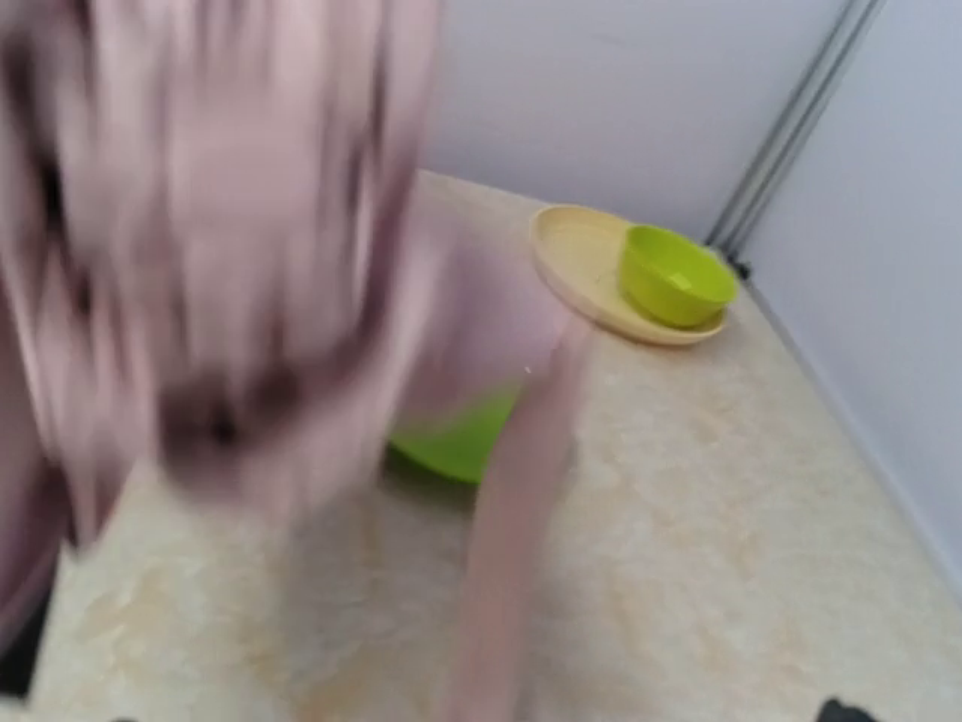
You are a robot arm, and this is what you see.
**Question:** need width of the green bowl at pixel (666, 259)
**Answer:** about 10.0cm

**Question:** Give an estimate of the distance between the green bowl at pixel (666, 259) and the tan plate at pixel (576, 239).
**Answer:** about 8.9cm

